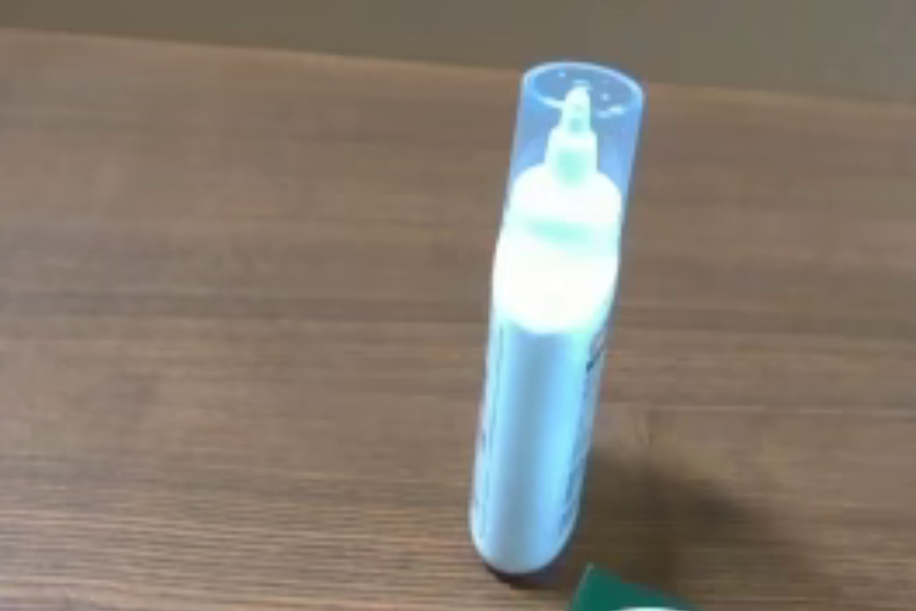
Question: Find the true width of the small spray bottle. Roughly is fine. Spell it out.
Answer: Three centimetres.

